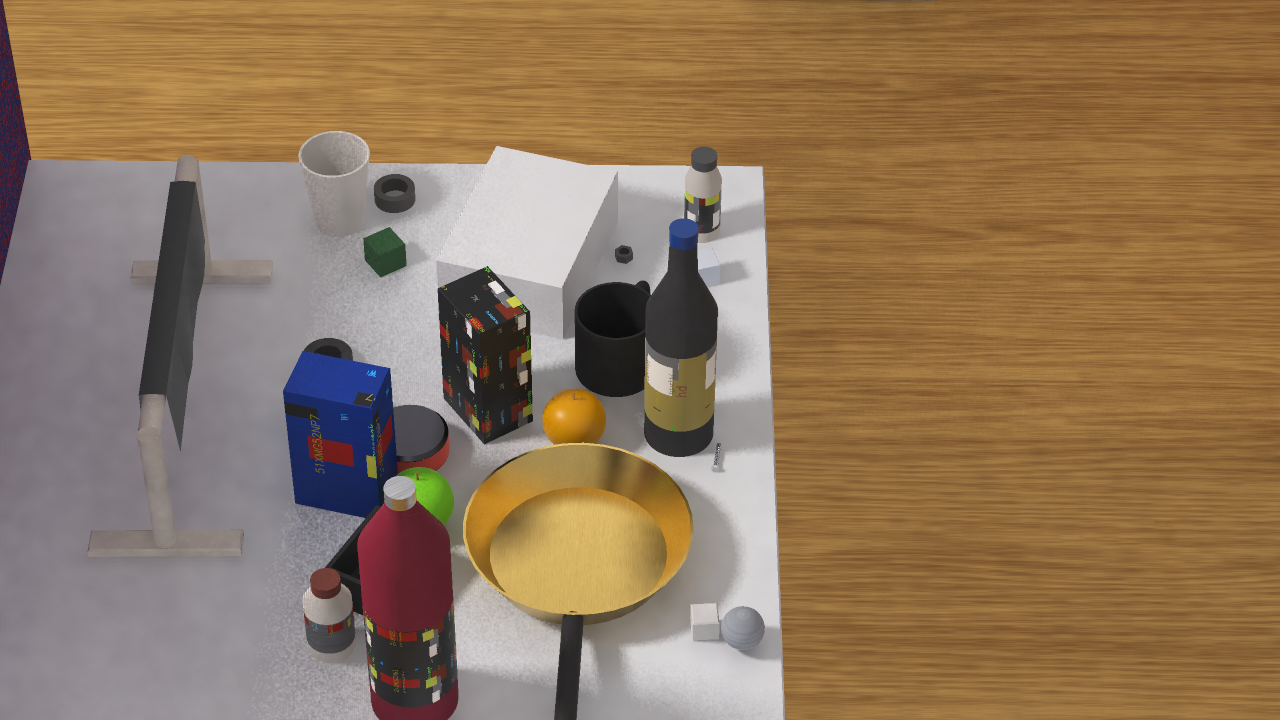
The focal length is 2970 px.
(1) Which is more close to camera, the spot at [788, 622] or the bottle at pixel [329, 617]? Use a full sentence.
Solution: Out of the spot at [788, 622] and the bottle at pixel [329, 617], closest to the camera is the bottle at pixel [329, 617].
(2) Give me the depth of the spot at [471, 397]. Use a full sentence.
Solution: The distance from the camera to the spot at [471, 397] is 10.5 ft.
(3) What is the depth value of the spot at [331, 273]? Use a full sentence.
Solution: The spot at [331, 273] appears at a camera distance of 11.2 ft.
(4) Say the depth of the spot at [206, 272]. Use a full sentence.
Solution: The spot at [206, 272] lies at roughly 11.2 ft from the camera.
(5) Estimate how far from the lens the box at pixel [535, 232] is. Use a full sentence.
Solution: The box at pixel [535, 232] is at a depth of 11.0 ft.
